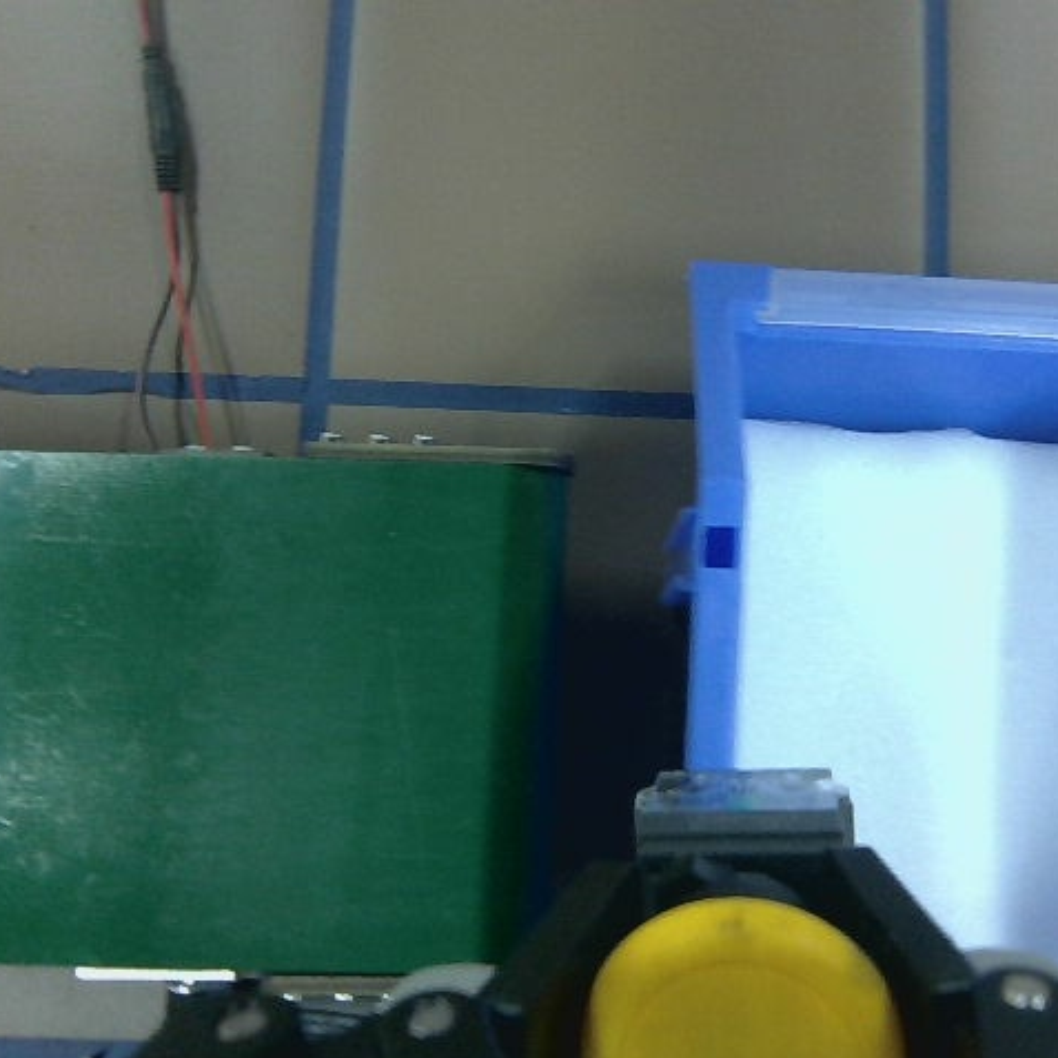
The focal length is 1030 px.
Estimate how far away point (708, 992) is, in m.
0.125
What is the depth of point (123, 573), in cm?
30.2
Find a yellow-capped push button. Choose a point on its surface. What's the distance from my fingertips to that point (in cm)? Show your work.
Where the fingertips would meet: at (728, 911), depth ≈ 16.0 cm
Yellow-capped push button: at (726, 981), depth ≈ 12.6 cm
Ahead = object depth - fingertip depth = 12.6 - 16.0 = -3.4 cm
Right of the fingertips ≈ -0.2 cm
Down from the fingertips ≈ -0.4 cm
Straight-line distance = √(ahead² + right² + down²) = √((-3.4)² + (-0.2)² + (-0.4)²) = 3.4 cm
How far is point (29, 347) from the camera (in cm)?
38.0
